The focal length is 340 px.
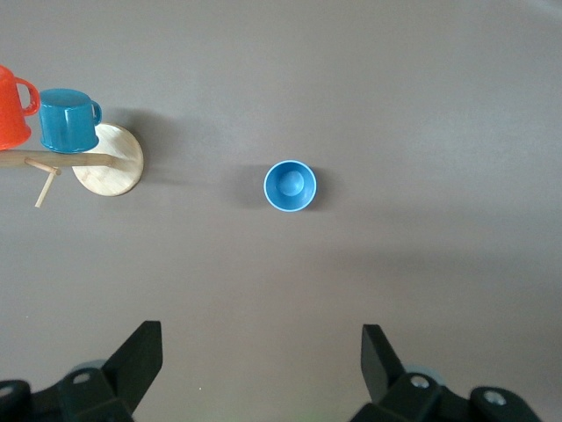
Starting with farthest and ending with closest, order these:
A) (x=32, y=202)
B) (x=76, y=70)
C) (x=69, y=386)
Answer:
(x=32, y=202), (x=76, y=70), (x=69, y=386)

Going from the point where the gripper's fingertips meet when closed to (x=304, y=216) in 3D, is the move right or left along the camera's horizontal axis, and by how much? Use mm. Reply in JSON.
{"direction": "right", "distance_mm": 48}

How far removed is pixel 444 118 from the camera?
594mm

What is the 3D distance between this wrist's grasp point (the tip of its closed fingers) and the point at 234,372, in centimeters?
58.3

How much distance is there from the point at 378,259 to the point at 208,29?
1.674 ft

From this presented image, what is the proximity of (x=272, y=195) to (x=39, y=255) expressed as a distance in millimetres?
476

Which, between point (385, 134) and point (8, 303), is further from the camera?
point (8, 303)

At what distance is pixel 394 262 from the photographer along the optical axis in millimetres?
636

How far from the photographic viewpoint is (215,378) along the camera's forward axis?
0.69m

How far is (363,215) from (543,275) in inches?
14.06

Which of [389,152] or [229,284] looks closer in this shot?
[389,152]

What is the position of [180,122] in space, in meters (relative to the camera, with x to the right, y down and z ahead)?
(-0.185, -0.165, 0.608)

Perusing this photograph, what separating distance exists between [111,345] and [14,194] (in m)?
0.34

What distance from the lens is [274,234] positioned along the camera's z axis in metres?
0.64

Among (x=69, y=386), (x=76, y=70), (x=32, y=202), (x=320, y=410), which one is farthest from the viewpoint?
(x=320, y=410)

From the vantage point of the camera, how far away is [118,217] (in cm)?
63.9

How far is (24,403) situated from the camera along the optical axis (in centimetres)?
10.0

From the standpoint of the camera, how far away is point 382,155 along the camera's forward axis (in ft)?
1.99

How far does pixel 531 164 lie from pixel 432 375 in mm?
439

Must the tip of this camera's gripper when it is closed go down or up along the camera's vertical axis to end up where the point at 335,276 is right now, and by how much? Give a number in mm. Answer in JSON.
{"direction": "down", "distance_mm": 54}

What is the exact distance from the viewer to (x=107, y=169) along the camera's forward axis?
611 mm

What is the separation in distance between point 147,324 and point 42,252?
2.136 ft

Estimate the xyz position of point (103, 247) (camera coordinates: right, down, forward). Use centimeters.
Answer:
(-34.6, 6.3, 64.9)

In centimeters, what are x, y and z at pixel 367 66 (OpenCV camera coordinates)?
(14.5, -25.6, 58.5)

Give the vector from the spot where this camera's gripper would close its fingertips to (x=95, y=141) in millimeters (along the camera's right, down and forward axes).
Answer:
(-274, -172, 346)

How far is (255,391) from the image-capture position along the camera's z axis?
0.69 metres

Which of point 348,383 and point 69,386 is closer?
point 69,386
